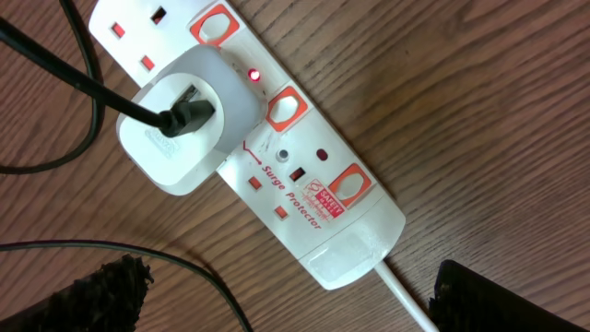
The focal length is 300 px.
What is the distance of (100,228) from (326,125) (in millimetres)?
184

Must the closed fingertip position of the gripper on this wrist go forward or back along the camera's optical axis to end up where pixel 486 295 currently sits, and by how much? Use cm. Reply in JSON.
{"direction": "back", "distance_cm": 2.3}

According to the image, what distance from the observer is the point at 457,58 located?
0.531 feet

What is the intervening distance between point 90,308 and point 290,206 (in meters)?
0.11

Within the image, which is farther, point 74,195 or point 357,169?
point 74,195

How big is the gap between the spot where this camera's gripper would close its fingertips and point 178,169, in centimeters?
7.7

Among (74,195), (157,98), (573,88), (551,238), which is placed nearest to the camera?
(157,98)

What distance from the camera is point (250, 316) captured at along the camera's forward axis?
0.22 metres

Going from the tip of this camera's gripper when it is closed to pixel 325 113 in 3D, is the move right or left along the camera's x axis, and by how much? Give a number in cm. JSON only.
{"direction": "right", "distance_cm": 2.0}

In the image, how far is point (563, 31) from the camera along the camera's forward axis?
15.3 cm

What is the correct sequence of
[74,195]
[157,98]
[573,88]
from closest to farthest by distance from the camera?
[157,98] < [573,88] < [74,195]

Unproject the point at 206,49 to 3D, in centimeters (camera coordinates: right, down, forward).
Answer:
(-3.6, -4.9, 12.6)

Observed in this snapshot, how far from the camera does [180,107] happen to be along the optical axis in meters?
0.11

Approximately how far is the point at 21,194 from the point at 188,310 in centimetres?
15.1

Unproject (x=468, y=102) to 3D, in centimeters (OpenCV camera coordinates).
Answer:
(9.9, -3.5, 16.7)

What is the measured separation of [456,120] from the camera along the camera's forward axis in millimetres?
170

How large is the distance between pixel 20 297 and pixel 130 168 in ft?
0.54

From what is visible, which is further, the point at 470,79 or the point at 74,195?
the point at 74,195

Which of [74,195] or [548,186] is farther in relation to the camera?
[74,195]

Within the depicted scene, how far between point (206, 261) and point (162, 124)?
0.469 feet

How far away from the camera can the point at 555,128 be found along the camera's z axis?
165 millimetres

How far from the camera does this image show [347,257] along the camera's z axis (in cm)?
17.1

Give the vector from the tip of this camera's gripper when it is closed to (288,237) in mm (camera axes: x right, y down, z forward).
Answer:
(-2, 7, 78)

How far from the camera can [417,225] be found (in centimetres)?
18.9

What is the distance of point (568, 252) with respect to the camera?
0.18m

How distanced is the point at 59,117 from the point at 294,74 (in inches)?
6.38

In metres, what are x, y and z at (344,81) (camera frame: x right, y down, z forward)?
(0.030, -0.048, 0.172)
